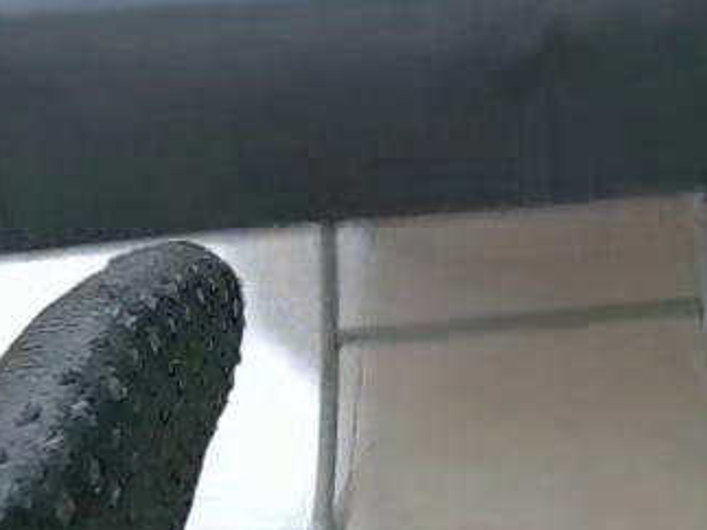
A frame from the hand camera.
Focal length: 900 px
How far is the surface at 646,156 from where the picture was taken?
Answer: 33.7 centimetres
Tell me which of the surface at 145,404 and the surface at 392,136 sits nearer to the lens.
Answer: the surface at 145,404
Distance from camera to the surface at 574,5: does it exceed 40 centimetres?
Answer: no
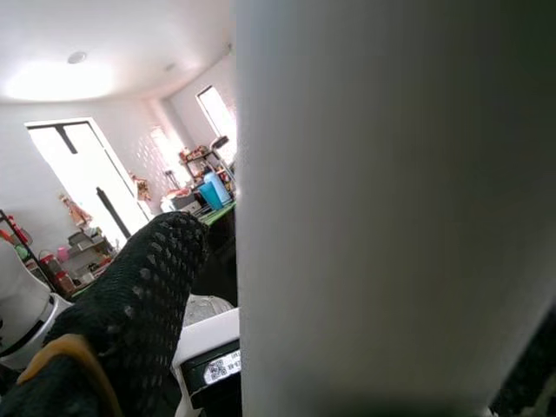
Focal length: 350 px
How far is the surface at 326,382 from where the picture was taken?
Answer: 5.3 centimetres
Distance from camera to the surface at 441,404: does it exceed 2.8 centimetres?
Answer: yes
